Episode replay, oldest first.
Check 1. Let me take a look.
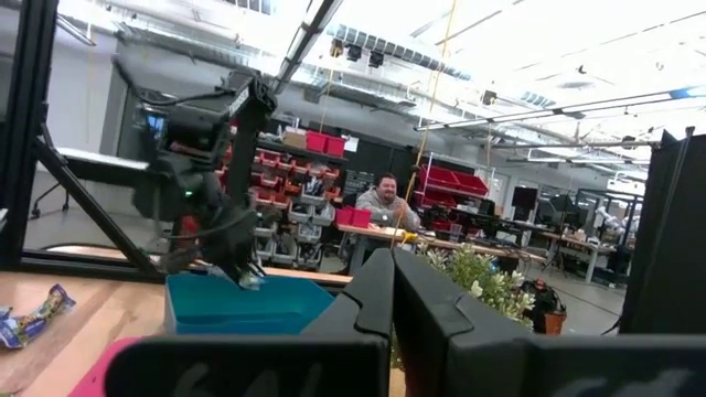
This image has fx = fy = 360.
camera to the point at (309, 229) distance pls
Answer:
approximately 2.23 metres
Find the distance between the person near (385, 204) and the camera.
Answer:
approximately 2.70 metres
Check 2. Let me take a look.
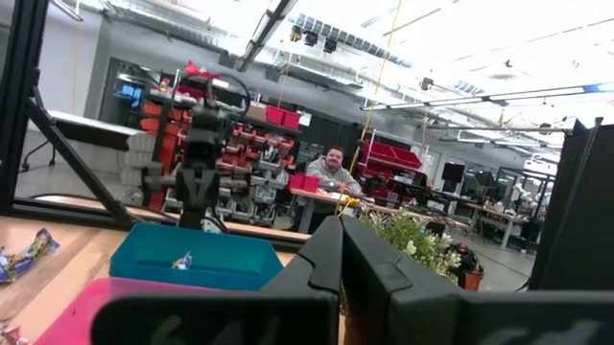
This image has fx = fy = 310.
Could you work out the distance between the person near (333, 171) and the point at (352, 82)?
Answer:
approximately 2.26 metres
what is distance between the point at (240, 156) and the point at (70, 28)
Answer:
approximately 3.50 metres
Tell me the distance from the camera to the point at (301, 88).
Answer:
approximately 4.57 metres
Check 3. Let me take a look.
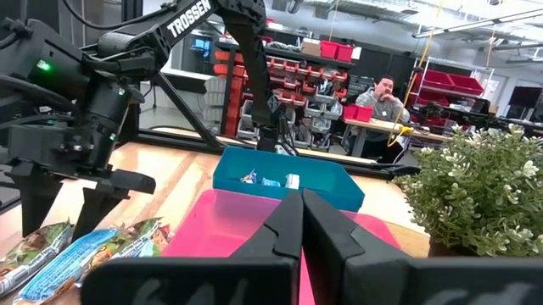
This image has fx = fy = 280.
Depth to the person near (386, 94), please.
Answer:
approximately 2.39 metres
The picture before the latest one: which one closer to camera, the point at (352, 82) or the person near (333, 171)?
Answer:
the person near (333, 171)
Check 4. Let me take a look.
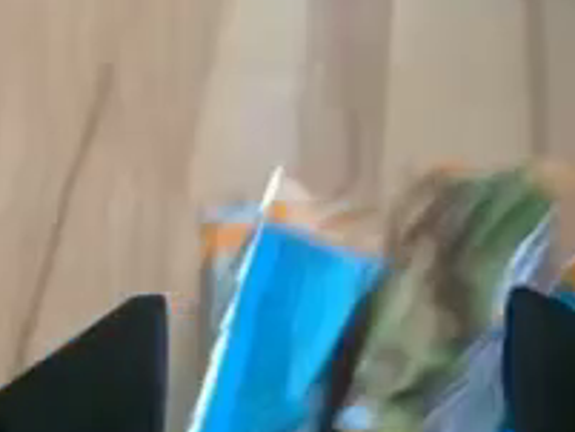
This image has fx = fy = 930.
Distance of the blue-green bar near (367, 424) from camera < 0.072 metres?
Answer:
no
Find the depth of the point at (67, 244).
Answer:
approximately 0.20 metres
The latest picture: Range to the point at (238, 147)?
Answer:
approximately 0.22 metres
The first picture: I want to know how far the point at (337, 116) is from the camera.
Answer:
approximately 4.55 metres
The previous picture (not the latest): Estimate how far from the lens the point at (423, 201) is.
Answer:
approximately 0.31 metres
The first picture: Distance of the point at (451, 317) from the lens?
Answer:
approximately 0.06 metres
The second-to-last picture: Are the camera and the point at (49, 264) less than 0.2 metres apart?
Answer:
no
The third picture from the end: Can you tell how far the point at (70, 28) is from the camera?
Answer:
approximately 3.90 metres
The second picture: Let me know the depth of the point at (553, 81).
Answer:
approximately 3.84 metres
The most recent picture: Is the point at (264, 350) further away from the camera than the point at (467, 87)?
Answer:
no
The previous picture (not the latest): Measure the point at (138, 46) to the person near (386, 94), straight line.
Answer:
approximately 2.39 metres
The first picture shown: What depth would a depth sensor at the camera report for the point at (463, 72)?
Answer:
approximately 4.07 metres
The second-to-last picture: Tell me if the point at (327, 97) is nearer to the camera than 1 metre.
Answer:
no
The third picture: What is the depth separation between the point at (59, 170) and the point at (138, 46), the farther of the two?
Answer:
approximately 0.05 metres
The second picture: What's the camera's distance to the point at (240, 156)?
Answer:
approximately 2.20 metres
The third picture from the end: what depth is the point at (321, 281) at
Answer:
approximately 0.06 metres
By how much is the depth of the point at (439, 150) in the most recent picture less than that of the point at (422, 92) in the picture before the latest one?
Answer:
3.39 metres
